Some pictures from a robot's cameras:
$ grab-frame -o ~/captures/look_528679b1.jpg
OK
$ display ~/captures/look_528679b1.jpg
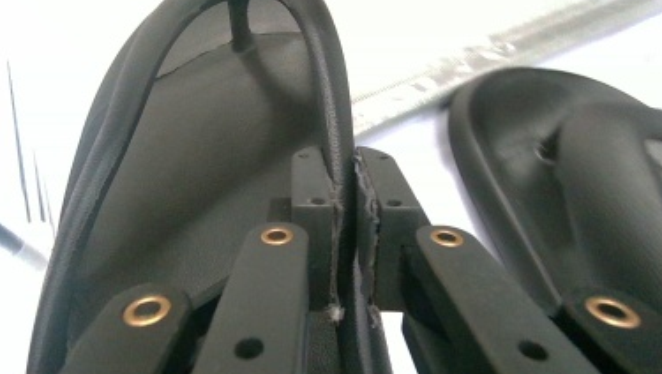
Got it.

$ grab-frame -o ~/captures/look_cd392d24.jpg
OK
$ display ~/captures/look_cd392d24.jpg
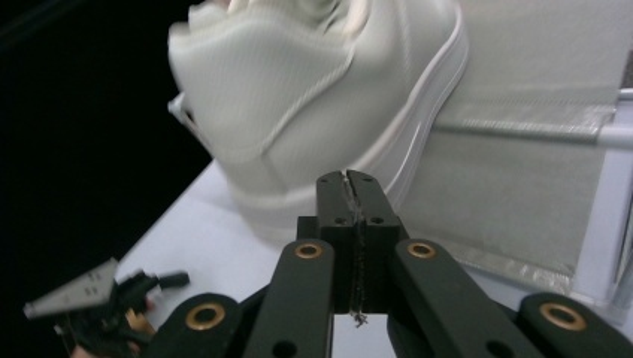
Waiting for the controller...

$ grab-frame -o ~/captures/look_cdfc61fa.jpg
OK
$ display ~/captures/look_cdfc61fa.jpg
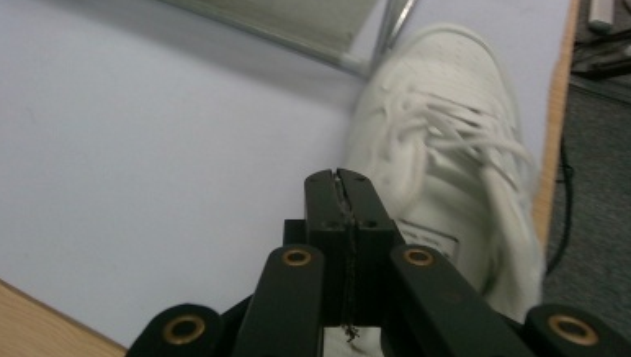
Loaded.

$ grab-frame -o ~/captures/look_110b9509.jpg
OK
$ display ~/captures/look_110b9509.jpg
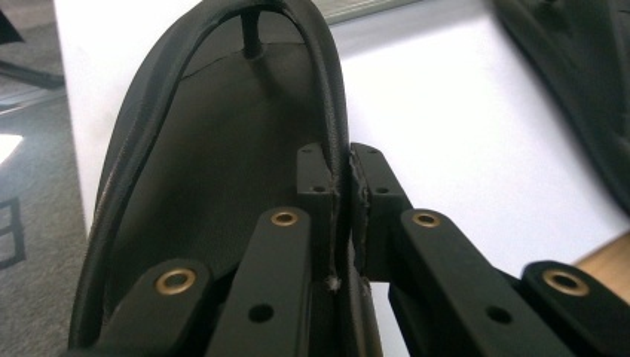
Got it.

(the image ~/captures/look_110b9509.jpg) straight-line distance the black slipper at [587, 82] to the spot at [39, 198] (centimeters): 111.7
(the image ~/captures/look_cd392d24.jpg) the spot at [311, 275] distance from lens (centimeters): 6.3
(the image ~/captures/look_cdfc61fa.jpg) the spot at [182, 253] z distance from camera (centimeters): 21.5
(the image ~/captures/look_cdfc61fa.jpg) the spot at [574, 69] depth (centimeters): 113.9
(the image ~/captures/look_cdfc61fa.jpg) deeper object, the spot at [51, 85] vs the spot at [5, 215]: spot at [51, 85]
